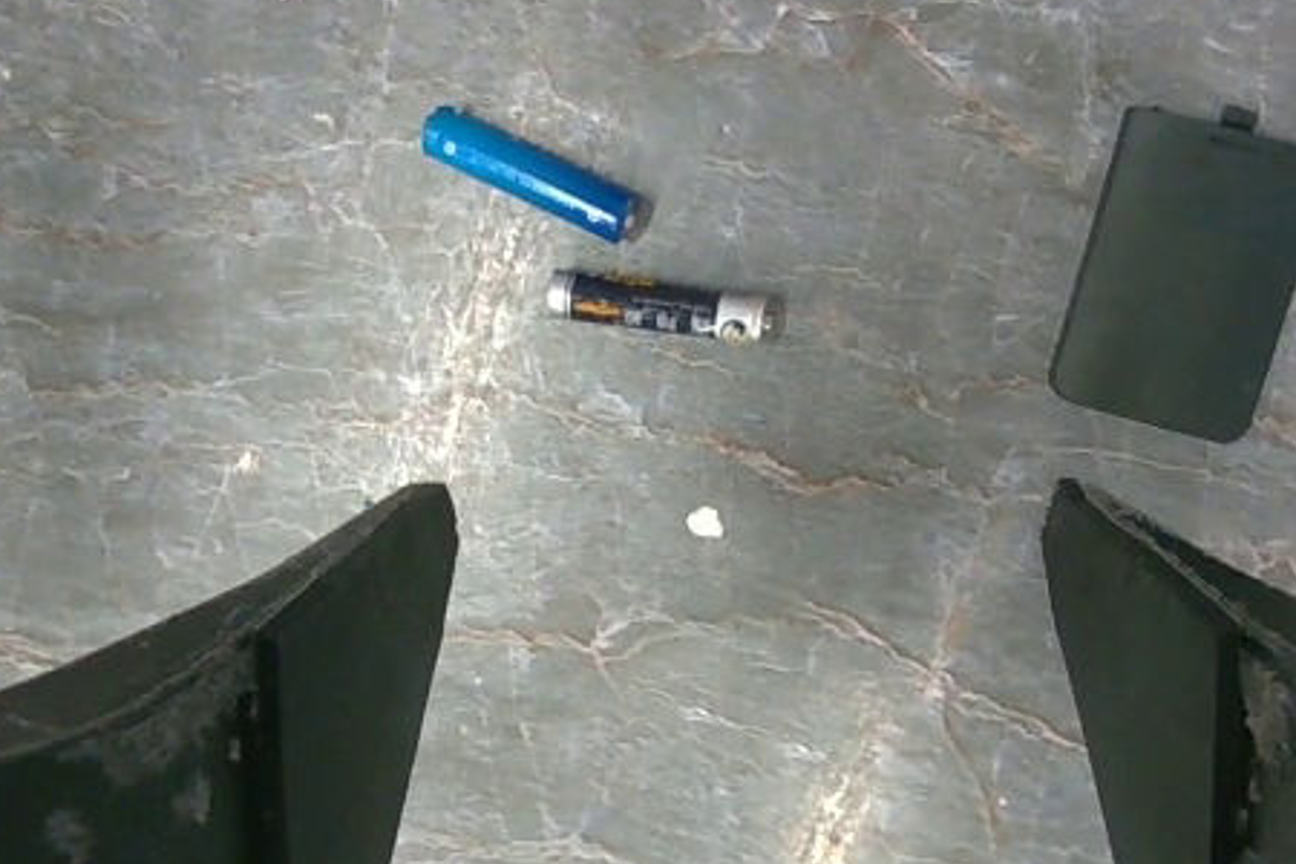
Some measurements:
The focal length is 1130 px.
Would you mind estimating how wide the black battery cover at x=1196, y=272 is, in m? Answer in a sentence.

The real width of the black battery cover at x=1196, y=272 is roughly 0.038 metres.

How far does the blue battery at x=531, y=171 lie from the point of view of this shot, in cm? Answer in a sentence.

In this image, the depth of the blue battery at x=531, y=171 is roughly 21.4 centimetres.

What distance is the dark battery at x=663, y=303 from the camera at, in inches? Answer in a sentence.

The estimated depth of the dark battery at x=663, y=303 from the camera is 8.4 inches.

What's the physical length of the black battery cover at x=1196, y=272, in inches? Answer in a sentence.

Taking its longest dimension, the black battery cover at x=1196, y=272 measures about 2.4 inches.

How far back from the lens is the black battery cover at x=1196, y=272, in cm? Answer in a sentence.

The camera sees the black battery cover at x=1196, y=272 at a depth of 20.7 centimetres.

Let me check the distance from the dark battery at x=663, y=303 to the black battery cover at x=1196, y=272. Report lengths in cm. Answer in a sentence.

The actual distance between the dark battery at x=663, y=303 and the black battery cover at x=1196, y=272 is close to 9.9 centimetres.

